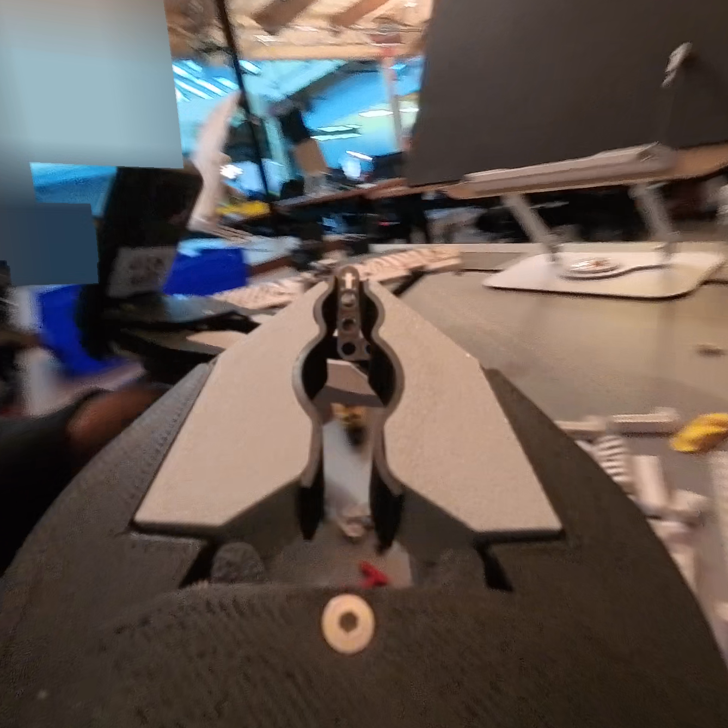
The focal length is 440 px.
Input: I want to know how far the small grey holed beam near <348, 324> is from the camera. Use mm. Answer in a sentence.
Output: The distance from the camera to the small grey holed beam near <348, 324> is 134 mm.
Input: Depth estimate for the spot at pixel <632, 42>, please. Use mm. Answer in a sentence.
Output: From where the picture was taken, the spot at pixel <632, 42> is about 383 mm away.
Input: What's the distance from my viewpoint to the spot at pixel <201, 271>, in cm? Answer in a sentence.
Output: Seen from the camera, the spot at pixel <201, 271> lies at a depth of 62.3 cm.
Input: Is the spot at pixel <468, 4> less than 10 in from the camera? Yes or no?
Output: no
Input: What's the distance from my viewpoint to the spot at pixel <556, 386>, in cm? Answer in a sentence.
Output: The distance from the camera to the spot at pixel <556, 386> is 32.8 cm.
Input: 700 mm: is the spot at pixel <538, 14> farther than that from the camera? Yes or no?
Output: no
